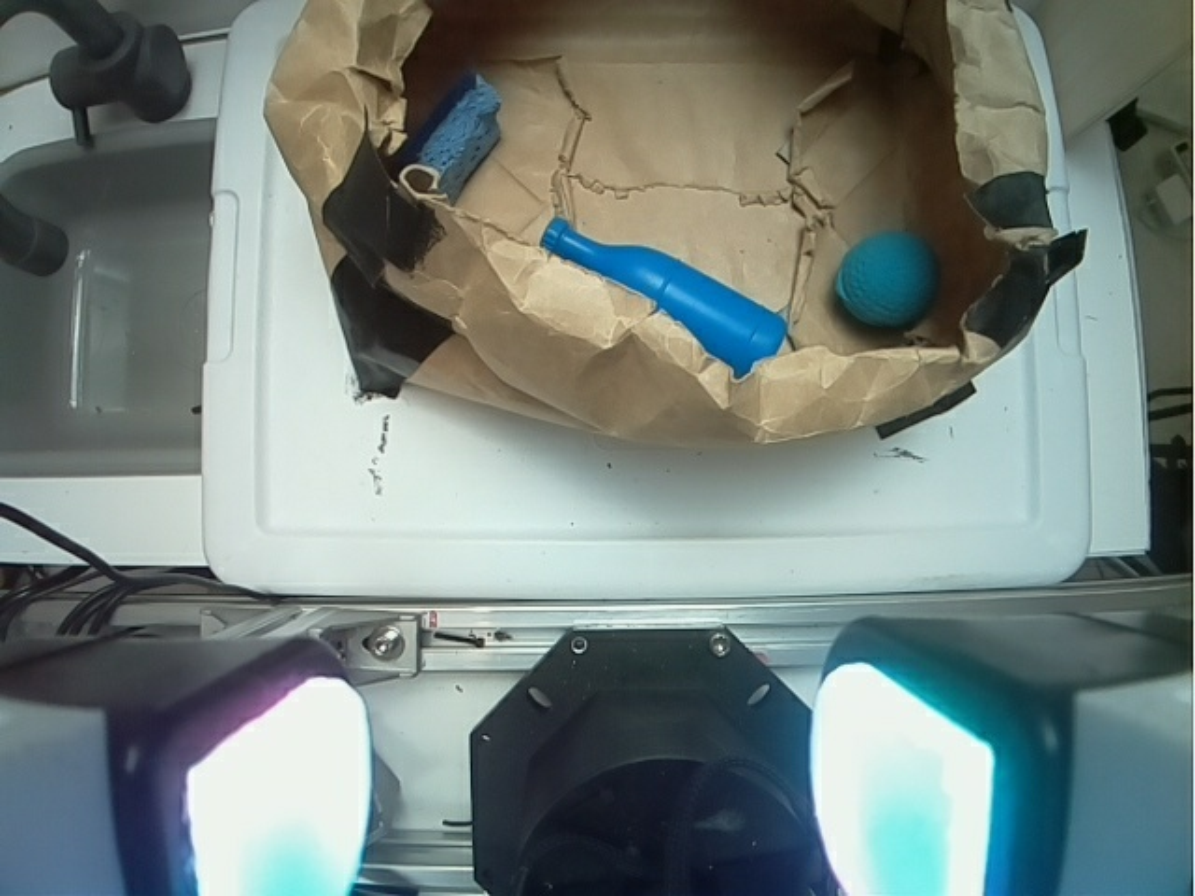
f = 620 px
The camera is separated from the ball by 251 millimeters.
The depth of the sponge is 259 millimeters.
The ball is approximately 40 millimeters in width.
